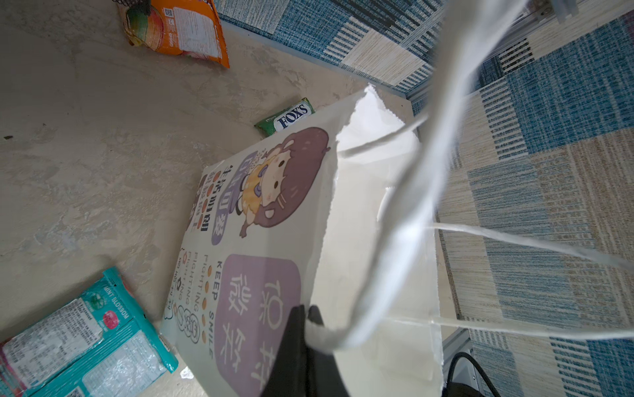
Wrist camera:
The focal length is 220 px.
Can you tell me which is farther away, the spot at pixel x=318, y=195 or the spot at pixel x=357, y=45? The spot at pixel x=357, y=45.
So which is further, the spot at pixel x=559, y=241 or the spot at pixel x=168, y=351? The spot at pixel x=559, y=241.
Can you estimate how far the spot at pixel x=559, y=241 is from the spot at pixel x=549, y=13? (Unit: cm) 50.8 cm.
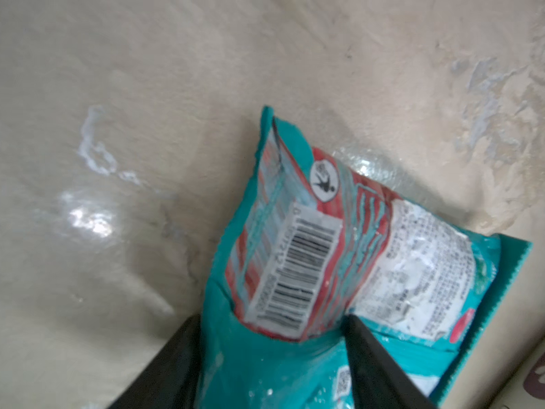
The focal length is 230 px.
Can you tell me which is farther away, the spot at pixel x=465, y=384 or the spot at pixel x=369, y=135? The spot at pixel x=465, y=384.
So which is further, the spot at pixel x=213, y=241 or the spot at pixel x=446, y=195? The spot at pixel x=446, y=195.
Can you estimate how far the spot at pixel x=213, y=241 is from the spot at pixel x=446, y=195? (Unit: cm) 11.4 cm.
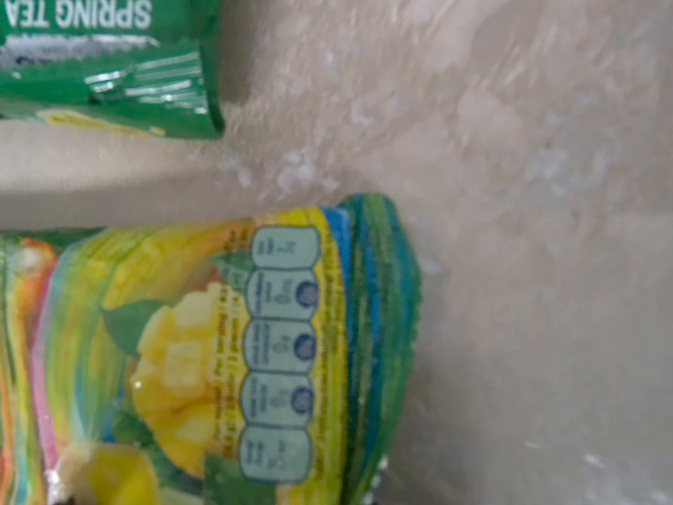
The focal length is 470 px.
Can you tell me which is farther away, the spot at pixel x=205, y=485 or the spot at pixel x=325, y=184? The spot at pixel x=325, y=184.
So which is further, the spot at pixel x=449, y=321 or the spot at pixel x=46, y=472? The spot at pixel x=449, y=321.
Can you estimate how far the spot at pixel x=46, y=472 is from the spot at pixel x=325, y=184? (Unit: cm) 7.6 cm.
